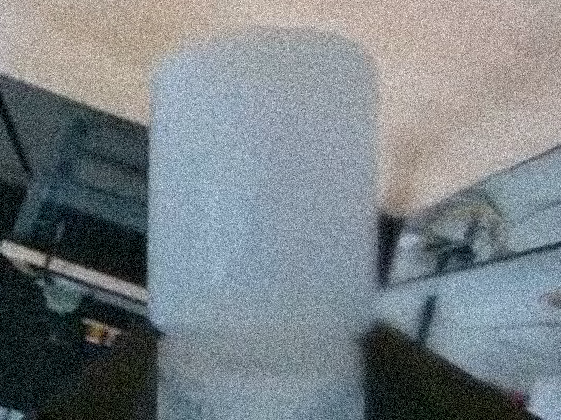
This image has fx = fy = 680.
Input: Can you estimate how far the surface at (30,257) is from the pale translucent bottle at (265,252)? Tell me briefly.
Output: Roughly 92.0 inches.
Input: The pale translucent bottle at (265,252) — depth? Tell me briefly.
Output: Its depth is about 4.1 inches.
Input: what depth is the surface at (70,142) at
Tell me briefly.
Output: Depth: 84.9 inches.
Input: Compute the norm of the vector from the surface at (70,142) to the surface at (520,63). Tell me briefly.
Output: Roughly 84.4 inches.
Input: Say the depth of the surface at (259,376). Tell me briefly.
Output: Roughly 4.0 inches from the viewpoint.
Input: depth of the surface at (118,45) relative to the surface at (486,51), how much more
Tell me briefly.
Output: The surface at (118,45) is farther by 1.7 inches.
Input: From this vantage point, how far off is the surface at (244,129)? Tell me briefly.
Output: About 4.2 inches.
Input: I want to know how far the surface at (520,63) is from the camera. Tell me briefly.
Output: It's roughly 5.9 inches from the lens.
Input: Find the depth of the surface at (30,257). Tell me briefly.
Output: 89.3 inches or so.
